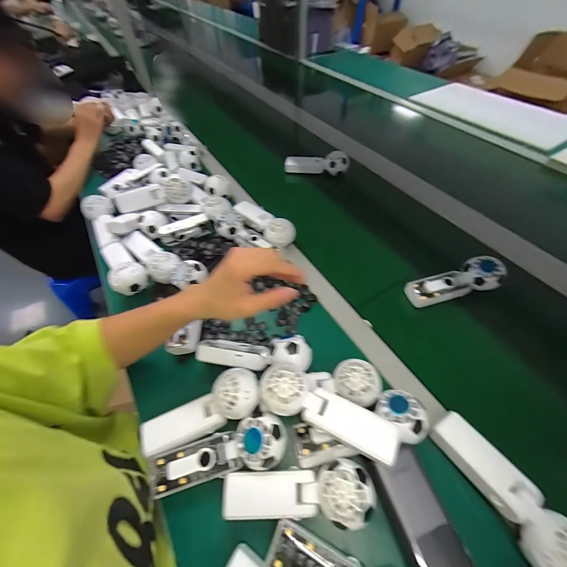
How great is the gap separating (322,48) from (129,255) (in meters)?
1.572

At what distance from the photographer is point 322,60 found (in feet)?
4.249

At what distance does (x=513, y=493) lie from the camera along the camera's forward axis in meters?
0.299

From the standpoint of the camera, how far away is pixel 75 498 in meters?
0.204

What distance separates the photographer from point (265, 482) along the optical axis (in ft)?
1.038

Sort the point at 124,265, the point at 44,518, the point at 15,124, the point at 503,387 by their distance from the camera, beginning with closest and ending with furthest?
the point at 44,518, the point at 124,265, the point at 503,387, the point at 15,124

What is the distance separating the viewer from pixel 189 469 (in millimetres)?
325

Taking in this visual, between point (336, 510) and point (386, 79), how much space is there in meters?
1.597

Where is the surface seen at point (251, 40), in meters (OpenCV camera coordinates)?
(-0.184, -1.377, 1.451)

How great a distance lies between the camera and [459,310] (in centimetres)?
60.8

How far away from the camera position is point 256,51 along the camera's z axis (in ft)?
4.891

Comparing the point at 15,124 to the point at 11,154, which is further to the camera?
the point at 15,124

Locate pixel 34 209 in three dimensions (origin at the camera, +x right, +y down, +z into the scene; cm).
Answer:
(-65.8, -19.5, 67.6)

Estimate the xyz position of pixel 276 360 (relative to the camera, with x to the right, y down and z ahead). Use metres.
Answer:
(-0.010, 0.111, 0.380)

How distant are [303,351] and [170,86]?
1466 mm

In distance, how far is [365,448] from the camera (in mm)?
297

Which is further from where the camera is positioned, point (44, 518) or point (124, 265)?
point (124, 265)

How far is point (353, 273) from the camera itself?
0.593 m

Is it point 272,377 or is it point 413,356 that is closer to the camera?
point 272,377

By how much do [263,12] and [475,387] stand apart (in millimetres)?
1719

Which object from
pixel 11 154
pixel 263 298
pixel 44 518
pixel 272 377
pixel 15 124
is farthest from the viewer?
pixel 15 124

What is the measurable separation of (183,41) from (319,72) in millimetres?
1097

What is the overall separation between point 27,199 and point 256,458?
0.839 meters
